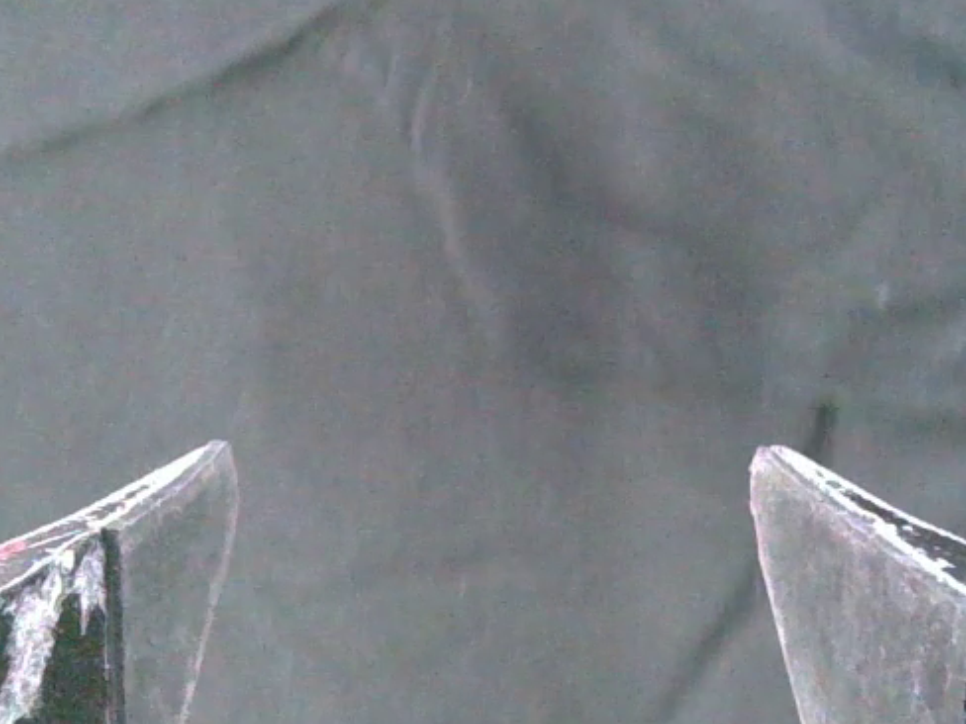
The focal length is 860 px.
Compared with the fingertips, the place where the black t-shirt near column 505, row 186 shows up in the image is higher.
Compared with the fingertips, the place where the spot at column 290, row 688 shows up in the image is lower.
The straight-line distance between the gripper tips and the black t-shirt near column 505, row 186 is 5.1 in.
